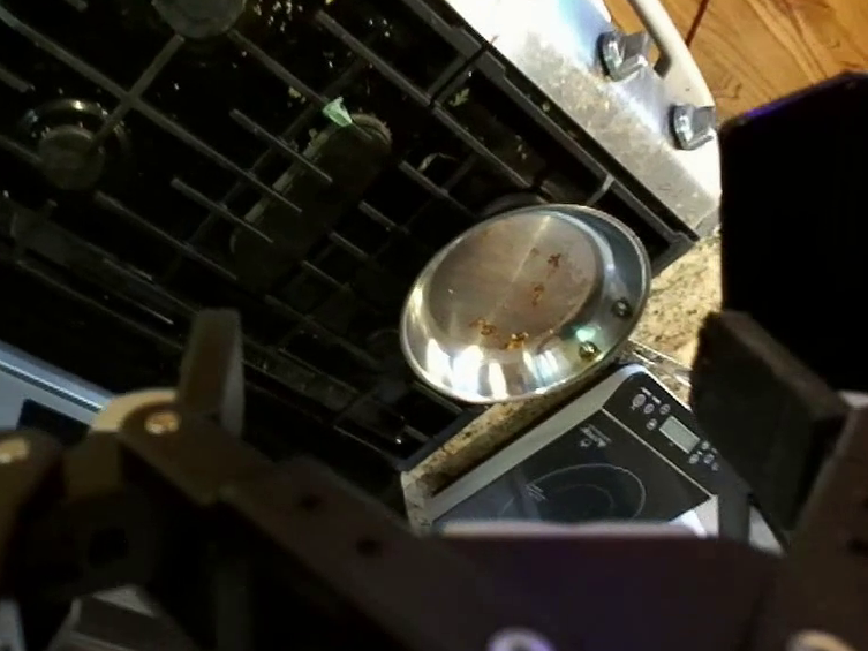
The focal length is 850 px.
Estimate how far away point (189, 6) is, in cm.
72.5
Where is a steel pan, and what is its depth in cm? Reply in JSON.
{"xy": [523, 290], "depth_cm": 93.7}
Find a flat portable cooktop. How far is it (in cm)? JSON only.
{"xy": [586, 486], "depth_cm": 113.7}
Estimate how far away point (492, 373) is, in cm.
96.7
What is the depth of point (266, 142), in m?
0.800
